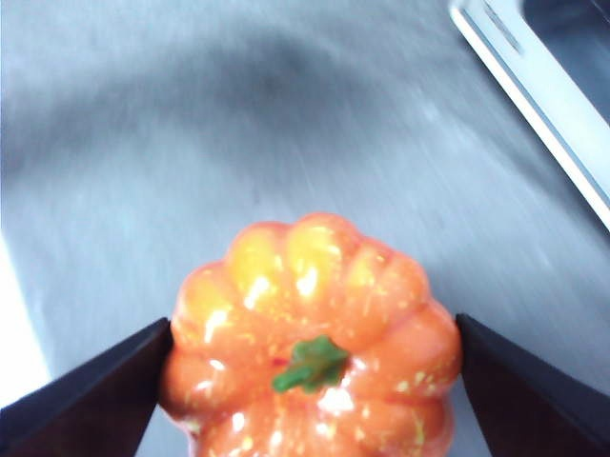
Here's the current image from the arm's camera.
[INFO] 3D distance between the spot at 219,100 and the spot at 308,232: 8 inches
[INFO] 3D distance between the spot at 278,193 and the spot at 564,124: 7 inches
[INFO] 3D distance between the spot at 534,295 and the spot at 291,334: 9 inches
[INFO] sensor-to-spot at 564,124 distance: 10 inches
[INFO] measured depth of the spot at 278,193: 11 inches
